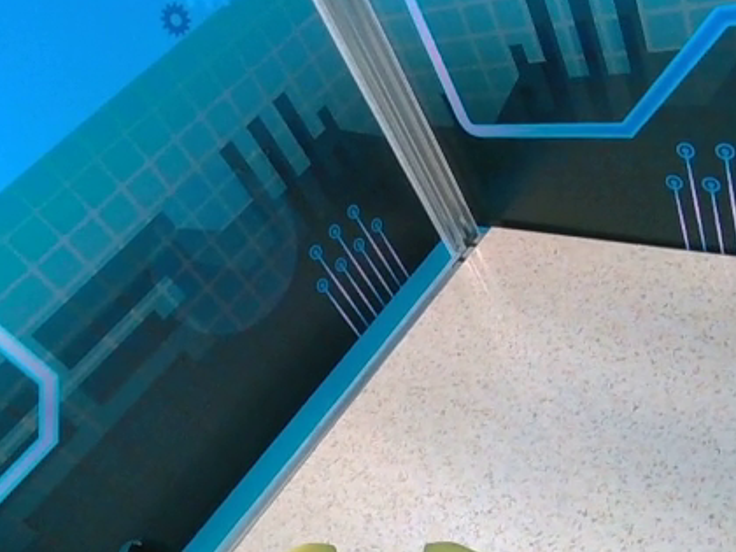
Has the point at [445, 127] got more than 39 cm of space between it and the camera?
yep
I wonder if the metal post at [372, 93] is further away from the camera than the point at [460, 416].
yep
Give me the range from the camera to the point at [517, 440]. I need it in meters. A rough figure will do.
I'd estimate 0.66 m.
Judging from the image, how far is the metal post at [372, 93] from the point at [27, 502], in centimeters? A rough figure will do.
Somewhere around 59 cm.
